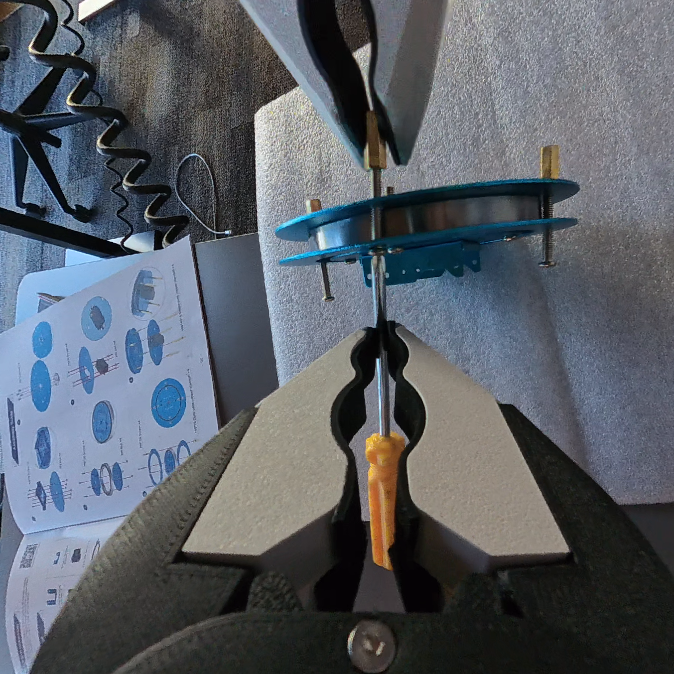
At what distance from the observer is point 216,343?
0.32m

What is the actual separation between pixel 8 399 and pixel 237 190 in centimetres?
106.2

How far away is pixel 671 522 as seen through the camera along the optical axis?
6.05 inches

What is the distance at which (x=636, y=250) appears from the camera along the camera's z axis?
0.17 metres

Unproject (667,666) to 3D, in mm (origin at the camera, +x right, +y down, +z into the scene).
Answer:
(42, 42, 43)

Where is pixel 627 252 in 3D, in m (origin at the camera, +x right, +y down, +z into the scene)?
(0.136, -0.039, 0.175)

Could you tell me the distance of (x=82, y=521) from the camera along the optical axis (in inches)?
15.07

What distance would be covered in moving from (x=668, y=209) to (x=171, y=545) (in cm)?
22.3

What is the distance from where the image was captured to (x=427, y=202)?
115 millimetres

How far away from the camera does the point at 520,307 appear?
0.648 feet

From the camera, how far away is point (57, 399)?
0.41m

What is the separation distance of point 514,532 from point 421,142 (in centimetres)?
23.3

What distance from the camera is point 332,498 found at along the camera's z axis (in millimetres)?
72

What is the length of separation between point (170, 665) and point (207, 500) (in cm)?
2.8

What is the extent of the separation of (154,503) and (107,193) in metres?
1.98

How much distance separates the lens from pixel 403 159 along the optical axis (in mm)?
127

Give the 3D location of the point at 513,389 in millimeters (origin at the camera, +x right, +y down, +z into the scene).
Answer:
(91, 27, 195)

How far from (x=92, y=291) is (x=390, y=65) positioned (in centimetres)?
38.0
